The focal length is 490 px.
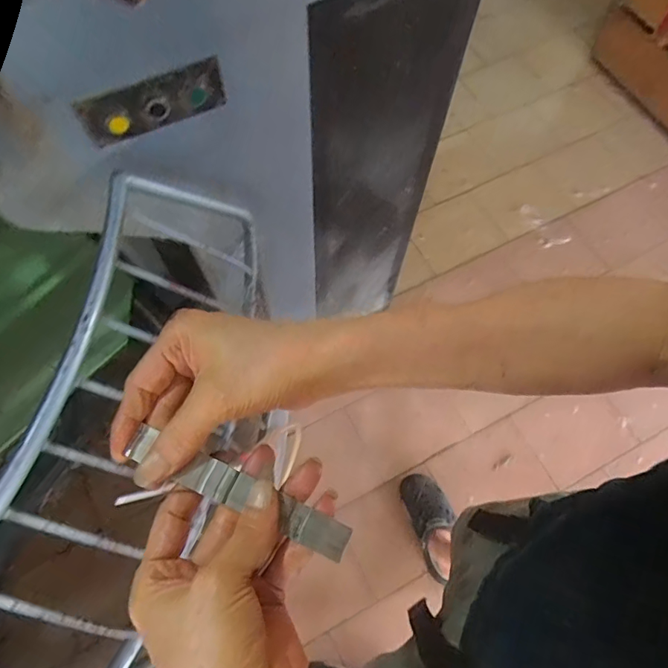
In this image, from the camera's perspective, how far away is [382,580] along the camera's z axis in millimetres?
1358

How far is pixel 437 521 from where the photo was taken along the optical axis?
1.30 m

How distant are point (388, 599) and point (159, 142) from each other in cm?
125.3

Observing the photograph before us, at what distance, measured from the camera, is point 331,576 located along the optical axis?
1.34 metres

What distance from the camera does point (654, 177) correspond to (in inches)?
74.55

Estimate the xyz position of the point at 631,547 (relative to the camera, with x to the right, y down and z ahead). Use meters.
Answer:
(0.205, 0.147, 0.345)

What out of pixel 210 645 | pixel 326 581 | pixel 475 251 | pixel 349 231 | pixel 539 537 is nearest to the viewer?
pixel 210 645

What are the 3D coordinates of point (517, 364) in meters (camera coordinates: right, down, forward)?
(0.124, 0.020, 0.336)

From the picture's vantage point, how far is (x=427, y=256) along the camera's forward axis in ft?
5.57

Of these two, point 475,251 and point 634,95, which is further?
point 634,95

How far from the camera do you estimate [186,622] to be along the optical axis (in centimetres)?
22.2

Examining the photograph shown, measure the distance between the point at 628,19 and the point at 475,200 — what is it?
873 millimetres

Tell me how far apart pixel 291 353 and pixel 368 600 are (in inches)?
50.25

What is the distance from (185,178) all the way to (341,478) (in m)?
0.98

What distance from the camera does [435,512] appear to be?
1.34 metres

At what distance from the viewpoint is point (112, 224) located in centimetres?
55.4

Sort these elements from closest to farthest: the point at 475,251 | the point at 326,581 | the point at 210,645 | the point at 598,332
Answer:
the point at 210,645 < the point at 598,332 < the point at 326,581 < the point at 475,251

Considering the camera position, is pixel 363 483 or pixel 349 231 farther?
pixel 363 483

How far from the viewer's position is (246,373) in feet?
0.89

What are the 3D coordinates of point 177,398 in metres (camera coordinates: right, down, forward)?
(-0.095, 0.039, 0.296)

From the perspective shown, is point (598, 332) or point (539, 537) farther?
point (539, 537)

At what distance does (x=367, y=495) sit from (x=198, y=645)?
1269 mm

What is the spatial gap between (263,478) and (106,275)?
344 millimetres
